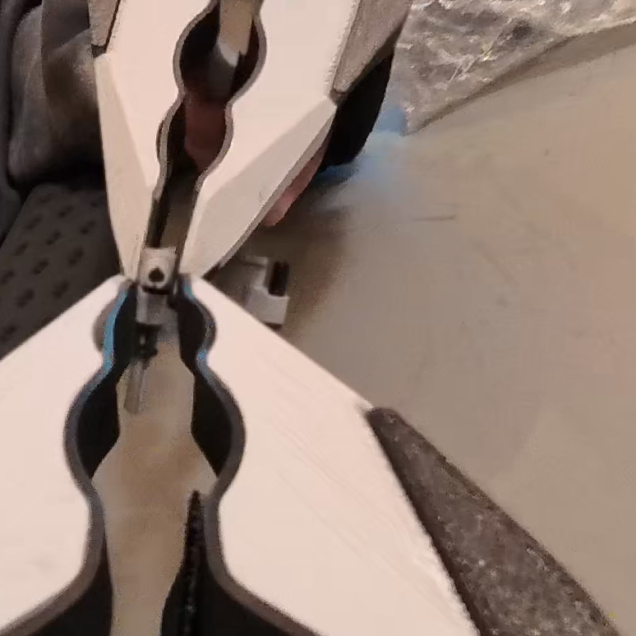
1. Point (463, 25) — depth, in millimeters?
284
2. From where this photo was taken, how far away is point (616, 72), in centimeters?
27.5
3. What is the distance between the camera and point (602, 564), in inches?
6.4
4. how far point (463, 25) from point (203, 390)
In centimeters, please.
23.2
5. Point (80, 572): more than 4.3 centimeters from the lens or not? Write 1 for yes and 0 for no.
1
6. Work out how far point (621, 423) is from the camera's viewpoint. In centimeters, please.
18.4
